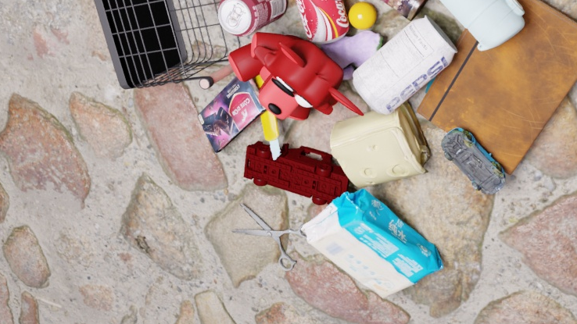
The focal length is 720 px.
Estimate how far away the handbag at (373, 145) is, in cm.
105.4
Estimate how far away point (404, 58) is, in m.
0.950
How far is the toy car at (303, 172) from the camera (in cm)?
112.2
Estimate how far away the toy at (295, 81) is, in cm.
100.8
